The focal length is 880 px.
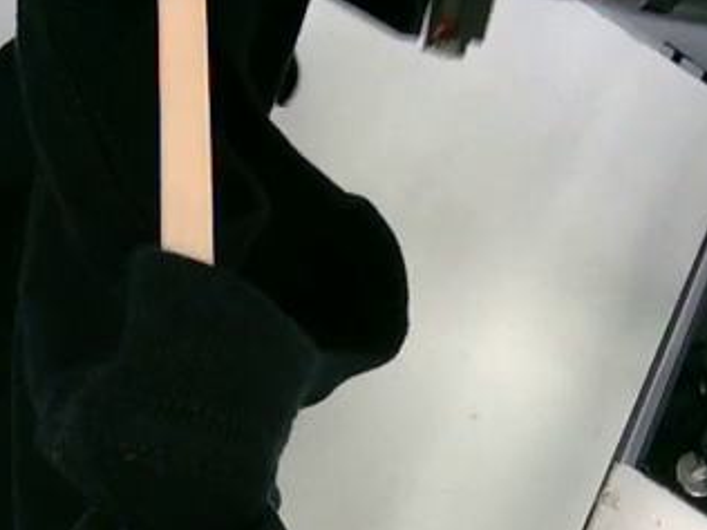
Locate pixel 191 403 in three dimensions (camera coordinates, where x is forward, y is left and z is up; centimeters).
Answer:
(10.9, 2.1, -1.8)

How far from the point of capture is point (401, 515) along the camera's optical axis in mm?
514

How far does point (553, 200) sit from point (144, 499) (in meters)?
0.585

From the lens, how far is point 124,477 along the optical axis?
0.343ft

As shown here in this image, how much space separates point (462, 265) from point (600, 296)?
104 millimetres

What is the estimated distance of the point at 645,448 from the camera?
59.3cm

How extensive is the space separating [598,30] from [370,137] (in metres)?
0.238

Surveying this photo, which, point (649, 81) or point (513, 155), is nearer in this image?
point (513, 155)

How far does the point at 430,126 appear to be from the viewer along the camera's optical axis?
0.652 meters

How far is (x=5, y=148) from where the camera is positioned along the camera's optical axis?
508 mm

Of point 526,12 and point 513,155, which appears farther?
point 526,12

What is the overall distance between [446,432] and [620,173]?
0.859ft

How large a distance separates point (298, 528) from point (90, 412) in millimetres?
400

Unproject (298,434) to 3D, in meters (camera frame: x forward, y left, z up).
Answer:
(0.512, 0.032, -0.101)

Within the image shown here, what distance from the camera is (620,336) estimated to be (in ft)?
2.059

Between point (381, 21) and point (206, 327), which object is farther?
point (381, 21)

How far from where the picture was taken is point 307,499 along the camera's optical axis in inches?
19.57

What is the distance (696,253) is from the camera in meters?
0.685

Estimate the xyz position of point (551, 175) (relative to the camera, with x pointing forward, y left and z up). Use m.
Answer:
(0.670, -0.139, 0.062)

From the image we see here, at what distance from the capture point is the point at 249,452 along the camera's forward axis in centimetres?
11.2

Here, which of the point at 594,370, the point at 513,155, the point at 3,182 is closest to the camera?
the point at 3,182

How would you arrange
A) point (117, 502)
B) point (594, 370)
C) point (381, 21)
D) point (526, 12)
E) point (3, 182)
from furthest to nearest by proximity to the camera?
1. point (526, 12)
2. point (594, 370)
3. point (3, 182)
4. point (381, 21)
5. point (117, 502)

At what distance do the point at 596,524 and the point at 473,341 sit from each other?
0.451ft
